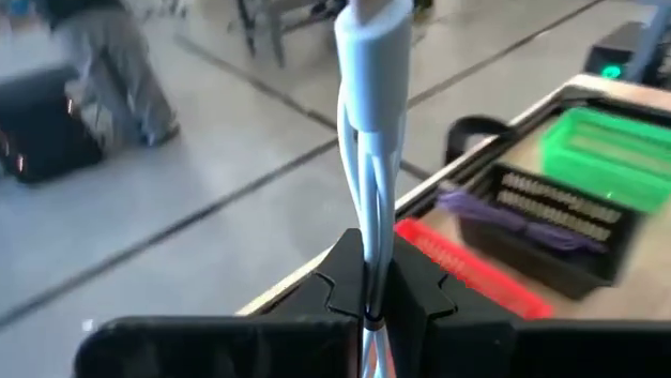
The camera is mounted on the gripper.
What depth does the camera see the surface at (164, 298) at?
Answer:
139.7 cm.
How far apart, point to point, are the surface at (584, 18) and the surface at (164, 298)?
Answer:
431.0 cm.
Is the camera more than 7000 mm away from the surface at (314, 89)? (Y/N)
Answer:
N.
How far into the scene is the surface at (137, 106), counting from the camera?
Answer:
225.7 cm.
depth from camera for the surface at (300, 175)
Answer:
194.6 cm.
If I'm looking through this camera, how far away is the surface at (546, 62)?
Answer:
271.4 cm.
